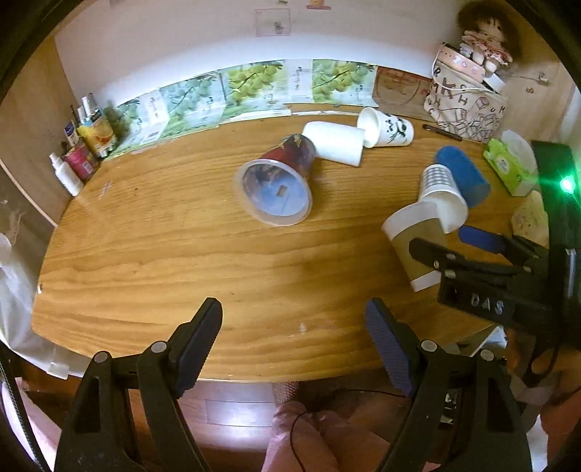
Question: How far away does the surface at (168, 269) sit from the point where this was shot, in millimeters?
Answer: 246 mm

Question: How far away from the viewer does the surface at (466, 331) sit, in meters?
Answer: 0.192 m

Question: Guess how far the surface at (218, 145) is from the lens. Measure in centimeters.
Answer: 36.6 cm

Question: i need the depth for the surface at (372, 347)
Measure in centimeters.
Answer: 19.7 cm

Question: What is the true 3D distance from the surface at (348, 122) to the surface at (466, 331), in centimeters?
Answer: 41.7 cm

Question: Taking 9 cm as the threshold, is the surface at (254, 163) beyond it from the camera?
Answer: yes

